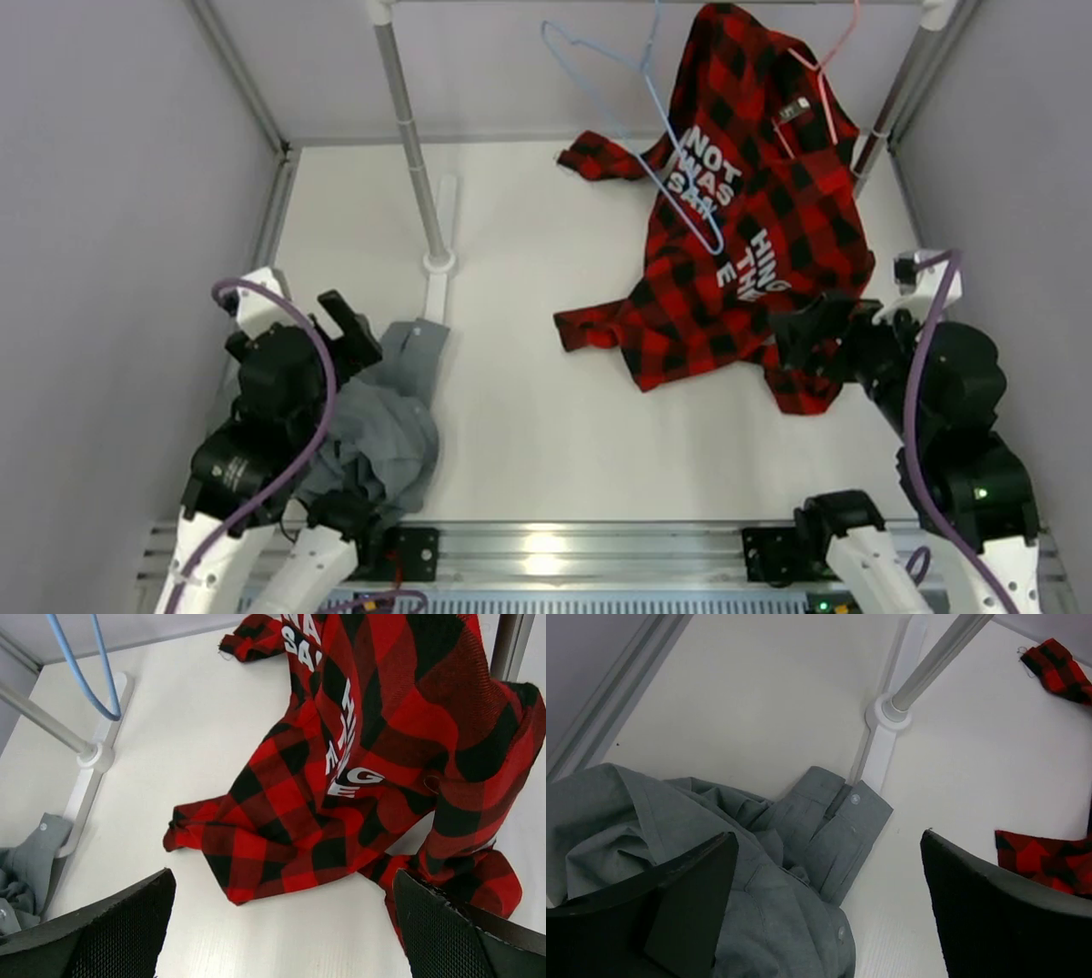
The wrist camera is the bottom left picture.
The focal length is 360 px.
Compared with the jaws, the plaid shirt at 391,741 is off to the right.
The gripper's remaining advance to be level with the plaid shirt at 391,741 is 92 mm.
